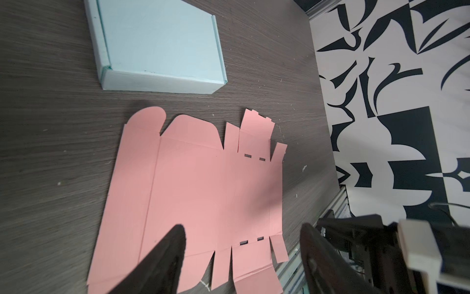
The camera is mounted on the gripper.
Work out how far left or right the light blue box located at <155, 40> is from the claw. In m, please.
0.094 m left
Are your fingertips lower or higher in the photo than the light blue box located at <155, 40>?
lower
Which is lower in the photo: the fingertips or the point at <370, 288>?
the point at <370, 288>
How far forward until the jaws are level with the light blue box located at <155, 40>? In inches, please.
6.1 in
